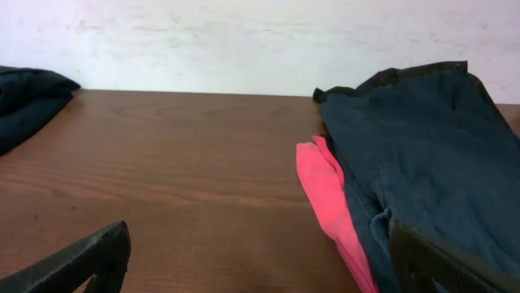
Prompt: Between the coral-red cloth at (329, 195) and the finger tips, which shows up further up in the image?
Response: The coral-red cloth at (329, 195).

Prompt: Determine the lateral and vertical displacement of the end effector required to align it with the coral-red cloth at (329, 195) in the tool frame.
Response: 8.9 cm right, 12.5 cm down.

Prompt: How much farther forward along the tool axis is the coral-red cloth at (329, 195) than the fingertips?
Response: 20.5 cm.

